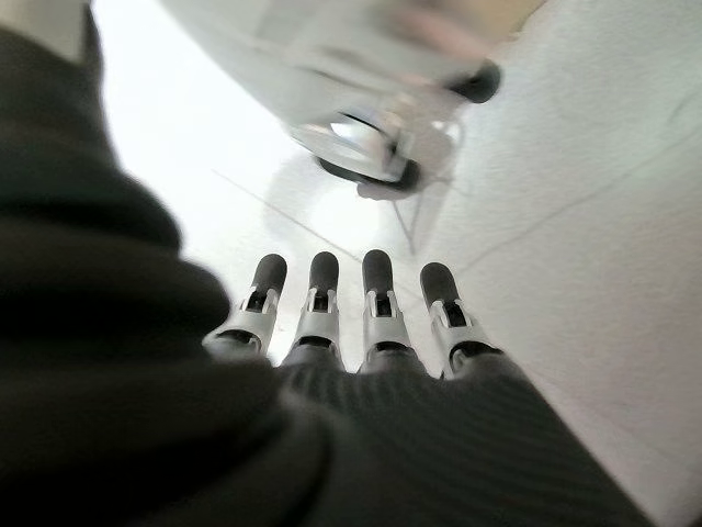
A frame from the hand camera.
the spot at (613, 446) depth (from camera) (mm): 358
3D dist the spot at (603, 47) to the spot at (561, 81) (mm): 40
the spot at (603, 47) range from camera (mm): 282
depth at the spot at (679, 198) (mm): 291
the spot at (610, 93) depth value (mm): 290
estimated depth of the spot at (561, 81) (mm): 300
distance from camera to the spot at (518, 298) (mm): 363
